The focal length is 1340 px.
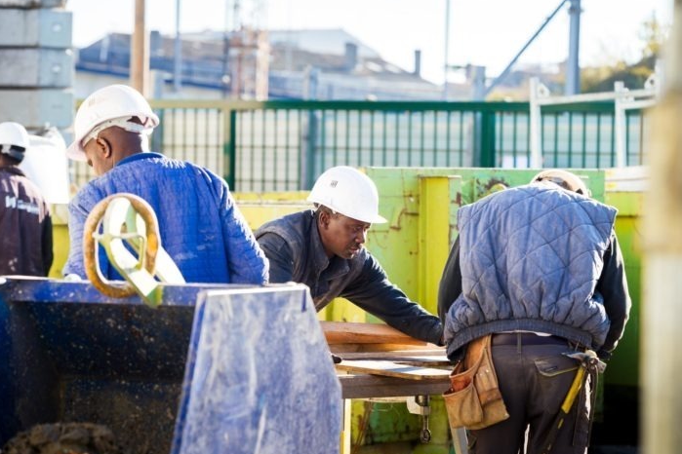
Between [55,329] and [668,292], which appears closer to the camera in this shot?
[668,292]

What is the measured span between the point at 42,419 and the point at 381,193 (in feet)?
10.1

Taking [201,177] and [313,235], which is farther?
[313,235]

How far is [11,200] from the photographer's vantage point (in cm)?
882

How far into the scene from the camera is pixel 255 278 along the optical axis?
5035 millimetres

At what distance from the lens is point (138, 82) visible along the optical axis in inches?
733

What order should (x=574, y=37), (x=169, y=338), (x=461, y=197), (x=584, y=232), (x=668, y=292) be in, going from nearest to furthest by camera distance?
1. (x=668, y=292)
2. (x=169, y=338)
3. (x=584, y=232)
4. (x=461, y=197)
5. (x=574, y=37)

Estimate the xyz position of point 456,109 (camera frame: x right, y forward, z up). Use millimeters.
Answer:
(1294, 15058, 1322)

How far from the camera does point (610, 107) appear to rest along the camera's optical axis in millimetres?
14620

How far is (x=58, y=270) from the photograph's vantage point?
1012 cm

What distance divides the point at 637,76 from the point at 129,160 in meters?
34.4

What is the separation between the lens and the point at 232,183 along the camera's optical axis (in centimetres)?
1647

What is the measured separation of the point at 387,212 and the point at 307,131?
887cm

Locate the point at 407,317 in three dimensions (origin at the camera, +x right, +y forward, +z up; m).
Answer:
(0.31, 6.30, -0.42)

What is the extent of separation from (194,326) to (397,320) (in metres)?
2.83

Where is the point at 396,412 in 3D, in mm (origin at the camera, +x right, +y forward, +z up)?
(302, 7279, -1009)

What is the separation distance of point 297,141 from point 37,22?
11.3ft

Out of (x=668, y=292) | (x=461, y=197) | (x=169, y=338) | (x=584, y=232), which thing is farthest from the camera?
(x=461, y=197)

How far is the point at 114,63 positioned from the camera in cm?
5024

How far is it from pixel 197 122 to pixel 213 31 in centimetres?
5281

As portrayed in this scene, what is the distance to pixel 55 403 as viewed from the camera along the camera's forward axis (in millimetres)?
4651

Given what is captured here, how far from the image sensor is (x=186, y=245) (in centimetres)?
488

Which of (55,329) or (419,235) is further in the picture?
(419,235)
